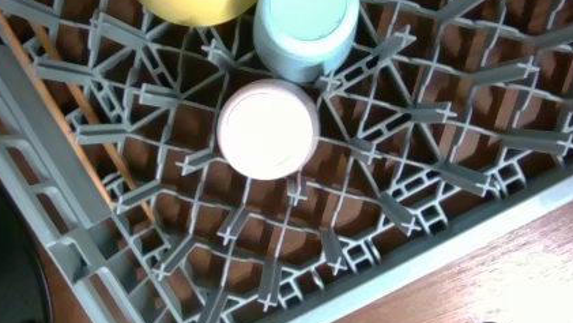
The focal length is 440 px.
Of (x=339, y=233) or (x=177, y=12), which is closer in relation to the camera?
(x=177, y=12)

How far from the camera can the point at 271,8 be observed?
0.846 ft

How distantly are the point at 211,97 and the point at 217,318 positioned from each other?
184 mm

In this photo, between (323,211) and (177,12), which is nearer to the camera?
(177,12)

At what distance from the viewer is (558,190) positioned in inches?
13.78

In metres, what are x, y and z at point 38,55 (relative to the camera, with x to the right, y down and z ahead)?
(-0.206, -0.088, 0.357)

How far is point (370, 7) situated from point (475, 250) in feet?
0.718

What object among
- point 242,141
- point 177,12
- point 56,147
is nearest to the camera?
point 242,141

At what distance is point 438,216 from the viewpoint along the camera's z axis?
0.368 m

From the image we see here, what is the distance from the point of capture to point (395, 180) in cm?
36.4

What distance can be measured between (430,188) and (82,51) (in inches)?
12.28

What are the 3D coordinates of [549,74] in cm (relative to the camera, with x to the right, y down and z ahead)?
(20.6, -6.8, 36.3)

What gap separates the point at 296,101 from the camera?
10.47 inches

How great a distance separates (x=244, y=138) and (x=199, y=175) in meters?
0.121

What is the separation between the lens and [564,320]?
0.387 meters

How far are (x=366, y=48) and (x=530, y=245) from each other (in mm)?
216

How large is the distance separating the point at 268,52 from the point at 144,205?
16.8 cm

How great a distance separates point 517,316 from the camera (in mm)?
387

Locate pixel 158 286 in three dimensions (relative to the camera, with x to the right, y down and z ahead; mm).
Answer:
(-112, 109, 374)

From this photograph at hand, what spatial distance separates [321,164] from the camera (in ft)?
1.235

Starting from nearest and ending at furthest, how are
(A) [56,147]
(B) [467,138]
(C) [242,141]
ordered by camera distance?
(C) [242,141], (A) [56,147], (B) [467,138]

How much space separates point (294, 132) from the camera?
0.268m
